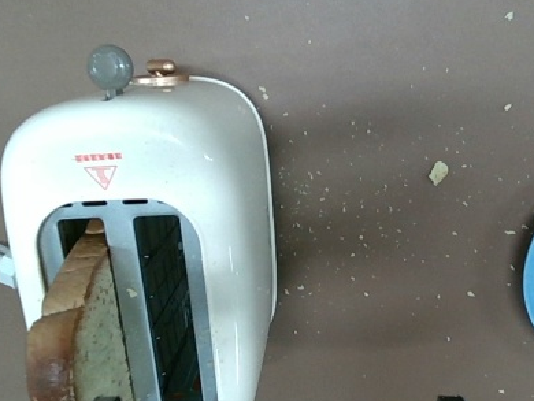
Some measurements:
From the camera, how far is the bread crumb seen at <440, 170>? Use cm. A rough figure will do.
44
